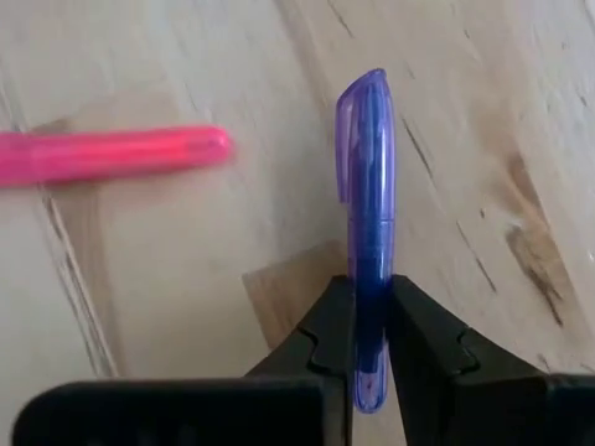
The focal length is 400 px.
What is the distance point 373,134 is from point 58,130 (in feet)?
0.31

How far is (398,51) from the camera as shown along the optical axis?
0.11 metres

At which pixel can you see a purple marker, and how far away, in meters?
[365,187], 0.093 meters

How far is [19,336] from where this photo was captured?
12.8 cm

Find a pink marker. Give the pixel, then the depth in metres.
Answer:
[66, 156], 0.116 metres

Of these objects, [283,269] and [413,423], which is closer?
[413,423]

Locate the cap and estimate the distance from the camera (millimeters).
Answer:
(362, 99), 93 millimeters

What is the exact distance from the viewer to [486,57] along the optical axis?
0.11 metres

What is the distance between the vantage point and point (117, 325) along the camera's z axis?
12.4 cm

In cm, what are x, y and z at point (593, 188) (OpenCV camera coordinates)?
(8.5, -1.0, 10.6)

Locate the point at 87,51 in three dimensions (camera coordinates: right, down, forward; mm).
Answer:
(-63, -52, 126)

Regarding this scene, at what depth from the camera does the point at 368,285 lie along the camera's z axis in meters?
0.09

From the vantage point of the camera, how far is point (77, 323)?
0.13 meters

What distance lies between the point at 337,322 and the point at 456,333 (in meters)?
0.02

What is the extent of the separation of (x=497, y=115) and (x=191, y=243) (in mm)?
97

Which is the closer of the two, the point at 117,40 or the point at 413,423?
the point at 413,423

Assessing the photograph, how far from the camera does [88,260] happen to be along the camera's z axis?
0.12 meters

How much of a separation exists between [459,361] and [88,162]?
0.353ft

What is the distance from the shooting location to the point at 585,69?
10.7cm

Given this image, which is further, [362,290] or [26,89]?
[26,89]
